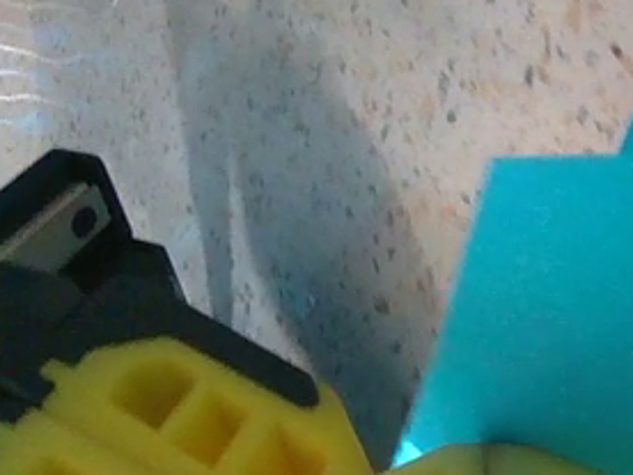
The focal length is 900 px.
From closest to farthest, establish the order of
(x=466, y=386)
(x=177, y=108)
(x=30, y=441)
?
1. (x=466, y=386)
2. (x=30, y=441)
3. (x=177, y=108)

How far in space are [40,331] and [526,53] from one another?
85mm

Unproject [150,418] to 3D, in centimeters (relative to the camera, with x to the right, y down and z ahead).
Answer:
(-2.4, 2.7, 14.4)

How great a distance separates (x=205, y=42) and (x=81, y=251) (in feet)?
0.251

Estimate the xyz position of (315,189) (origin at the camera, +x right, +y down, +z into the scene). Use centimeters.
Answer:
(0.0, -1.0, 18.6)

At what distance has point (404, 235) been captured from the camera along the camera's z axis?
158 mm

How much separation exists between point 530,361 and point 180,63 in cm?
18.3

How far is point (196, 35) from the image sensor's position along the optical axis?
24.3cm

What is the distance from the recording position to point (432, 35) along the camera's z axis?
0.153 meters

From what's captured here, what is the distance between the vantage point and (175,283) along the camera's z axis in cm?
19.5

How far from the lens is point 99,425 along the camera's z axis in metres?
0.136

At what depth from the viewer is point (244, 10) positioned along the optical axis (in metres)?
0.217

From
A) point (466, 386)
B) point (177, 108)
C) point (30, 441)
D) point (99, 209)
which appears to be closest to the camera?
point (466, 386)

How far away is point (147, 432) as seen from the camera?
136 millimetres

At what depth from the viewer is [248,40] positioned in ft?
0.705

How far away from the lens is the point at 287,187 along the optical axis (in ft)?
0.643

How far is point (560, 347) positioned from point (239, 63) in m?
0.149

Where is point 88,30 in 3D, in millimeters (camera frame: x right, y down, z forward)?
(-78, -72, 325)

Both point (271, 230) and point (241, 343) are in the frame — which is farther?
point (271, 230)

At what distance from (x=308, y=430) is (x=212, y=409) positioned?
15 millimetres

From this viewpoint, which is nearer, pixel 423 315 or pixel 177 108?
pixel 423 315

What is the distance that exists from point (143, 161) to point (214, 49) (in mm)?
54
